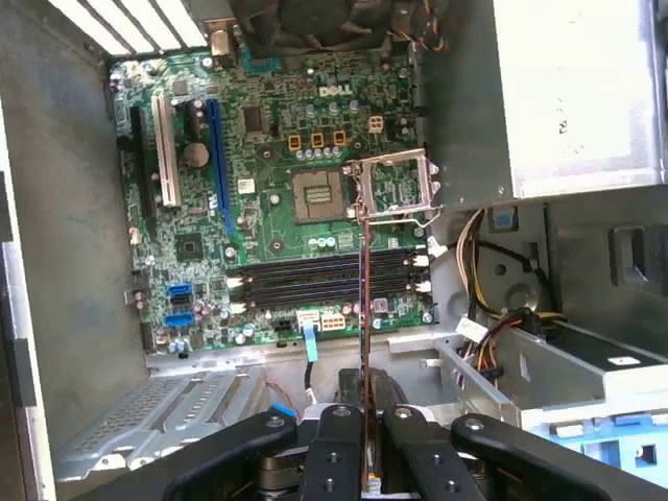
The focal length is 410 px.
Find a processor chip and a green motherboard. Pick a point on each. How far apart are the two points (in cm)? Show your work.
Processor chip: at (316, 188), depth ≈ 33.9 cm
Green motherboard: at (246, 251), depth ≈ 34.2 cm
Difference across the image ≈ 7.7 cm
Depth difference = 34.2 − 33.9 = 0.3 cm
Straight-line distance = √(difference across the image² + depth difference²) = √(7.7² + 0.3²) = 7.7 cm
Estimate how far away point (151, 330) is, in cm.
34.2
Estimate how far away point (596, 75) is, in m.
0.201
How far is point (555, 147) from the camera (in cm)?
20.2
